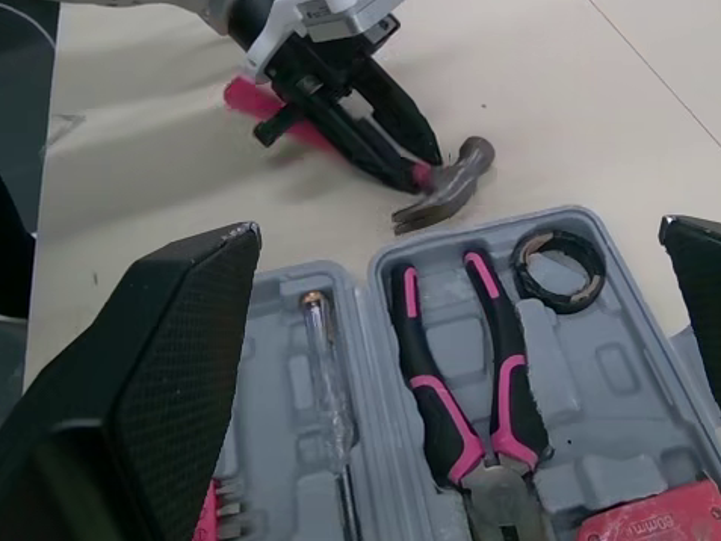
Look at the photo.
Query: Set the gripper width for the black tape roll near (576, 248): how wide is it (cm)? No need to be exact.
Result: It measures about 5 cm.
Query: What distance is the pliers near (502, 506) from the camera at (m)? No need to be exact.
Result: Its depth is about 0.23 m.
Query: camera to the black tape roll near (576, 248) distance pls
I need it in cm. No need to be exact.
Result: About 30 cm.
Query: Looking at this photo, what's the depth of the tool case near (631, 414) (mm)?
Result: It's roughly 249 mm from the lens.
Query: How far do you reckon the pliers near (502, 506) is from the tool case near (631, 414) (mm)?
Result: approx 68 mm
